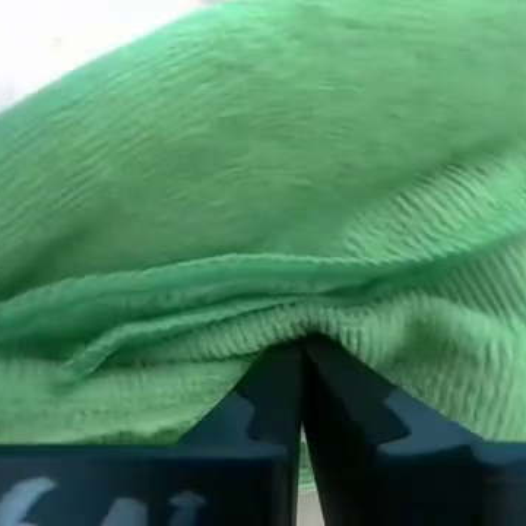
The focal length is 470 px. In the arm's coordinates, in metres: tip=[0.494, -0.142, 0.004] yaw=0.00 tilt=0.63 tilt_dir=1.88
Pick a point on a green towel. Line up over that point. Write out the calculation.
Green towel: pixel (271, 325)
Spot straight below the gripper: (297, 351)
Offset right in the image ~ -0.003 m
Offset up in the image ~ 0.004 m
Image right, in the arm's axes = (cos(yaw), sin(yaw)) = (cos(0.00), sin(0.00)) = (1.000, 0.000)
Image up, in the arm's axes = (-sin(yaw), cos(yaw)) = (0.000, 1.000)
Move = offset right * image right + offset up * image up = -0.003 * (1.000, 0.000) + 0.004 * (0.000, 1.000) = (-0.003, 0.004) m
New position = tip + move = (0.494, -0.142) + (-0.003, 0.004) = (0.491, -0.138) m
Length of the move = sqrt((-0.003)**2 + 0.004**2) = 0.005 m
Lined up to begin with (within 0.02 m)? 0.005 < 0.02, so yes
